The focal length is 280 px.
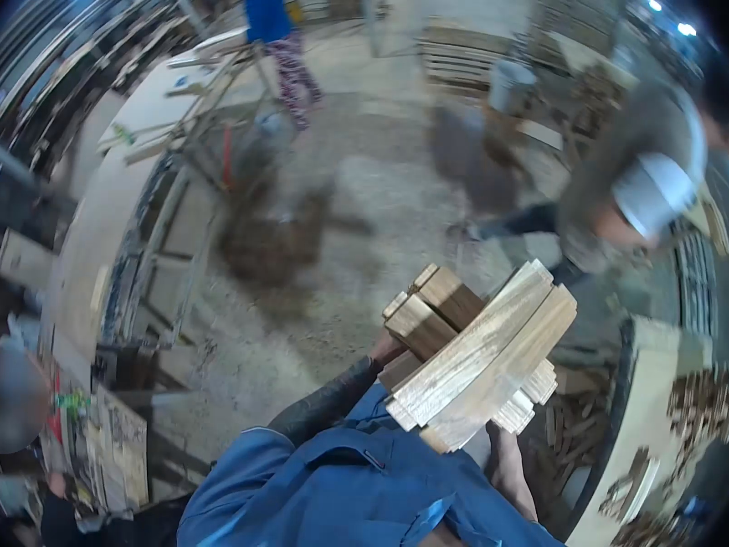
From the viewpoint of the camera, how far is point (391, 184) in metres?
1.88

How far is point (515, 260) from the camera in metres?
1.48

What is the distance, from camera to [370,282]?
1.59 metres

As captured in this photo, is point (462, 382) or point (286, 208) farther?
point (286, 208)

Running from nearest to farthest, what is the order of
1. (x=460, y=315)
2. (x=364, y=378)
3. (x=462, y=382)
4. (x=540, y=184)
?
(x=462, y=382) < (x=460, y=315) < (x=364, y=378) < (x=540, y=184)

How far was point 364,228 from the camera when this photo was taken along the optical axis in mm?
1772

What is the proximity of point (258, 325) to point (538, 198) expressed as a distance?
2.03 metres

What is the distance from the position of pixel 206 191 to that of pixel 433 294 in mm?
2048

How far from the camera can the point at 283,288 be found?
5.447 feet

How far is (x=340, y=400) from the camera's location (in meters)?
0.40

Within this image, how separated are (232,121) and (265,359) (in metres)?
1.95

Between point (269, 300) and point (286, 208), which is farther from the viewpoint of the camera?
point (286, 208)

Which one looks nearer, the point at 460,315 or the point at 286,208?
the point at 460,315

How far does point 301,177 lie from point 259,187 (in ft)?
1.07

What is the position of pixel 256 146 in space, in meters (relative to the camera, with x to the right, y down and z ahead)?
(-0.872, -1.040, 1.999)

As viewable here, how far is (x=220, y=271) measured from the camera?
1727 mm

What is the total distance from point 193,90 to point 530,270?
1976 mm

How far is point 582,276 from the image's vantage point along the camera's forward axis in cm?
83.1

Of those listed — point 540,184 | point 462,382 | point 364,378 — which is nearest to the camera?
point 462,382

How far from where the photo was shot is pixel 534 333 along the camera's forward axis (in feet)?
0.86

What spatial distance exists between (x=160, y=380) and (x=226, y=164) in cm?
171.5

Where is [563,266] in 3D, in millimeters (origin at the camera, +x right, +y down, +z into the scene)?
(773, -26, 887)

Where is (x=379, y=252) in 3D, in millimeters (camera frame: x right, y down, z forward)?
(89, -128, 1684)
